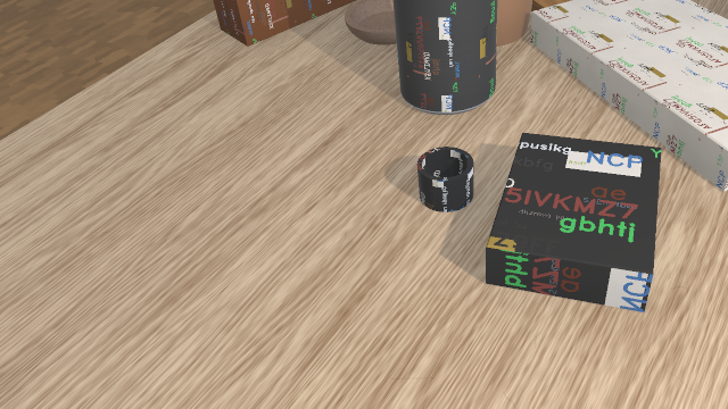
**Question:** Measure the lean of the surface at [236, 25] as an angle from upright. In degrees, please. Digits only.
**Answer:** 1

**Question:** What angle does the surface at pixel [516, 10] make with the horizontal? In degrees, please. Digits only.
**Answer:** 87

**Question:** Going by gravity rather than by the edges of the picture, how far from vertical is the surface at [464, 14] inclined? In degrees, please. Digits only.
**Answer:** 0

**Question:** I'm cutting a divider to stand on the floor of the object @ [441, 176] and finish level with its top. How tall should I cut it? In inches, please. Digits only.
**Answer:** 0.7

